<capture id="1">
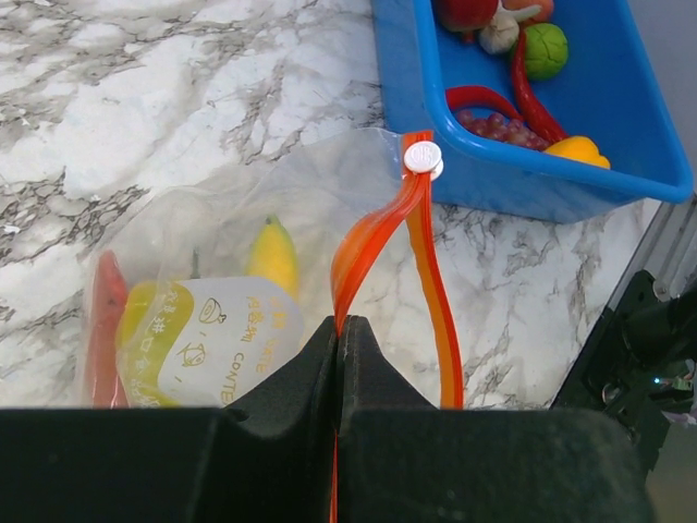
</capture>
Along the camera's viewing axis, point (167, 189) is 14.7 inches out.
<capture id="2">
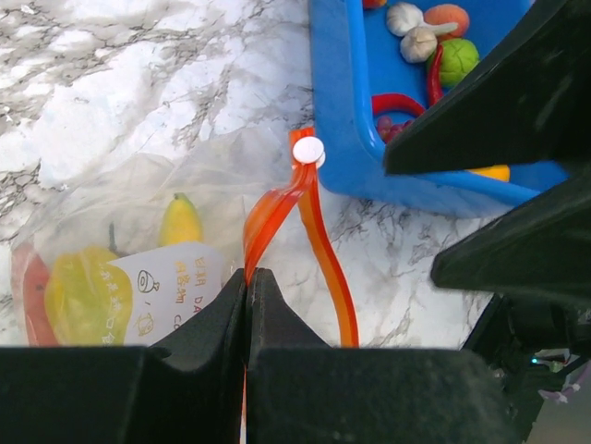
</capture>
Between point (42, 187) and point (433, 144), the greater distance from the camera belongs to point (42, 187).
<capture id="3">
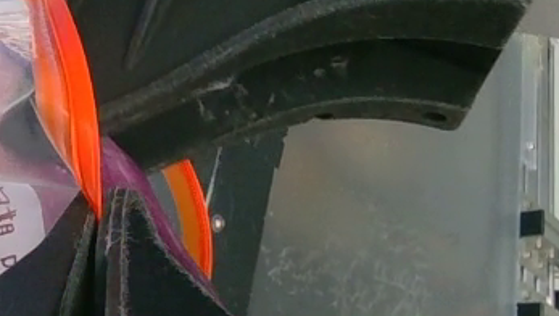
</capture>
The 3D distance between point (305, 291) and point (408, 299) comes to 5.5 inches.
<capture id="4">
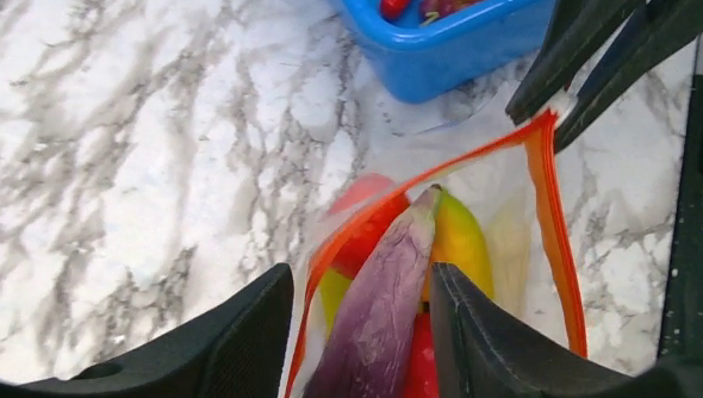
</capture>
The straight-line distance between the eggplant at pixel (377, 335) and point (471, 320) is 3.9 inches.
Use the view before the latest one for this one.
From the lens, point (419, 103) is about 8.0 inches away.
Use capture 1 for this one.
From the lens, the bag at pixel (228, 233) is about 15.1 inches away.
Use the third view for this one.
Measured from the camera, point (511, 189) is 34.2 inches away.
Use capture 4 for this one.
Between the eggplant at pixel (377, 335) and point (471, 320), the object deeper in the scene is the eggplant at pixel (377, 335).
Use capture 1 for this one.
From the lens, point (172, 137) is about 15.4 inches away.
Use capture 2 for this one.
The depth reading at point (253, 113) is 17.5 inches.
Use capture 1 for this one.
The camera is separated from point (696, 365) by 21.3 inches.
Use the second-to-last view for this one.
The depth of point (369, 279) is 25.1 inches.
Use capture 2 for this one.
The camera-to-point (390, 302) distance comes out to 17.7 inches.
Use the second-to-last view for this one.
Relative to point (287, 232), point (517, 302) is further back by 10.1 inches.
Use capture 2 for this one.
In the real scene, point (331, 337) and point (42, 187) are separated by 11.6 inches, point to point.
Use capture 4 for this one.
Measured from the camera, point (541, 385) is 2.5 inches away.
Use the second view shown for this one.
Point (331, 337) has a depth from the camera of 15.8 inches.
